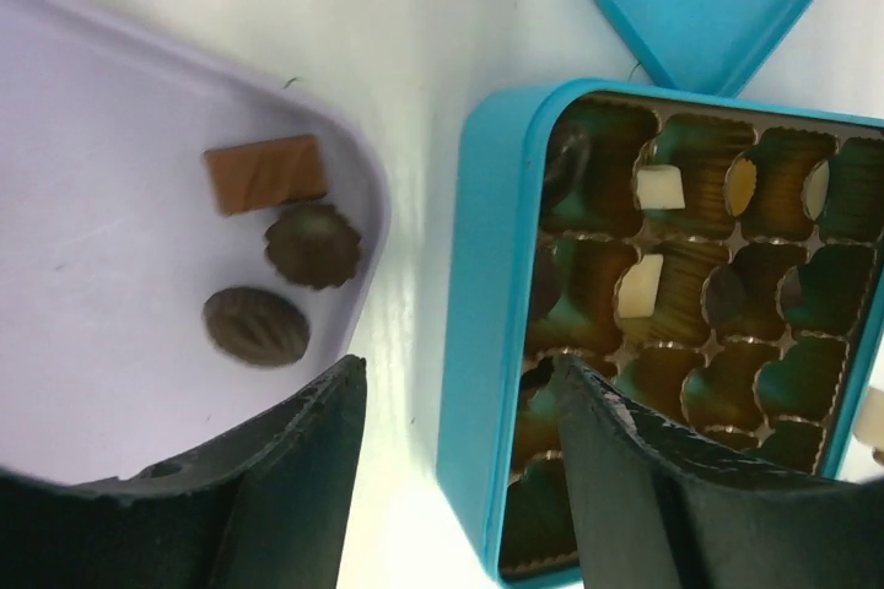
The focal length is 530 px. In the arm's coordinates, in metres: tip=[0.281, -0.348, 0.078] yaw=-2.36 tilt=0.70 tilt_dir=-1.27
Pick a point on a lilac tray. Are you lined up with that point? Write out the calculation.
Lilac tray: at (91, 385)
Where the gripper would land if lowered straight down: (400, 303)
Gap right in the image ≈ -0.107 m
Gap up in the image ≈ -0.017 m
Image right, in the arm's axes = (cos(yaw), sin(yaw)) = (cos(-2.36), sin(-2.36)) = (-0.710, -0.704)
Image up, in the arm's axes = (-sin(yaw), cos(yaw)) = (0.704, -0.710)
Move = gap right × image right + gap up × image up = -0.107 × (-0.710, -0.704) + (-0.017) × (0.704, -0.710) = (0.064, 0.087) m
Goal = tip + move = (0.281, -0.348) + (0.064, 0.087) = (0.345, -0.261) m
Distance to move = √(0.064² + 0.087²) = 0.108 m
Lined up (within 0.02 m)? 0.108 ≥ 0.02, so no
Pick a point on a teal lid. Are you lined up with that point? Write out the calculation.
Teal lid: at (701, 42)
Where the gripper would land if lowered straight down: (400, 303)
Gap right in the image ≈ 0.130 m
Gap up in the image ≈ 0.100 m
Image right, in the arm's axes = (cos(yaw), sin(yaw)) = (cos(-2.36), sin(-2.36)) = (-0.710, -0.704)
Image up, in the arm's axes = (-sin(yaw), cos(yaw)) = (0.704, -0.710)
Move = gap right × image right + gap up × image up = 0.130 × (-0.710, -0.704) + 0.100 × (0.704, -0.710) = (-0.022, -0.163) m
Goal = tip + move = (0.281, -0.348) + (-0.022, -0.163) = (0.259, -0.511) m
Distance to move = √((-0.022)² + (-0.163)²) = 0.164 m
Lined up (within 0.02 m)? 0.164 ≥ 0.02, so no
